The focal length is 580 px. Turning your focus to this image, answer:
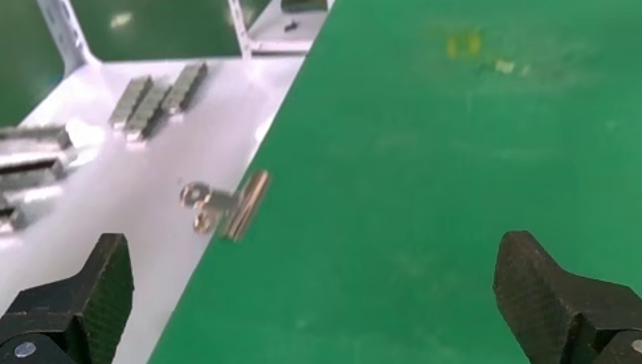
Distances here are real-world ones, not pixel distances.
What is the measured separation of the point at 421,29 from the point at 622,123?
23.4cm

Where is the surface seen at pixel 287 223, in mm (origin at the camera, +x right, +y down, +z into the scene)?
(-26, 31, 430)

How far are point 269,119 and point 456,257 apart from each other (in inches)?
16.93

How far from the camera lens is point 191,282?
0.40 meters

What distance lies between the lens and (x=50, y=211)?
2.250 feet

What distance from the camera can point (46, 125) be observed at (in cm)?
85.1

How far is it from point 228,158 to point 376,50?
228 mm

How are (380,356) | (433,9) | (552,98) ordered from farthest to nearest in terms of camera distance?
(433,9) > (552,98) > (380,356)

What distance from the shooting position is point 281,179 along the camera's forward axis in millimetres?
470

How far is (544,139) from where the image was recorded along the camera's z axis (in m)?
0.47

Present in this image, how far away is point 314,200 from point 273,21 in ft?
4.89

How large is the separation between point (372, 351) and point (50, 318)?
254 mm

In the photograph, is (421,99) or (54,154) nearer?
(421,99)

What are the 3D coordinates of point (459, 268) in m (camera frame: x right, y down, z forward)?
(0.089, 0.056, 0.379)

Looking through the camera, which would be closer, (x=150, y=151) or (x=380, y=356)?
(x=380, y=356)

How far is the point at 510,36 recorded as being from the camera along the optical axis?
1.939 feet

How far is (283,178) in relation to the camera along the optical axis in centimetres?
46.9

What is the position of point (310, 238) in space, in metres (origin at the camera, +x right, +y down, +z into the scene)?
(-0.008, 0.041, 0.414)

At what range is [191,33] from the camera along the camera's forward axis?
264.5 cm

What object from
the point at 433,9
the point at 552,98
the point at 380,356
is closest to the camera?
the point at 380,356

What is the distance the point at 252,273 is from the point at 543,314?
28.4cm

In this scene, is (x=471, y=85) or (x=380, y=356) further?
(x=471, y=85)

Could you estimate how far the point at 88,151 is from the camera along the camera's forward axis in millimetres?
774
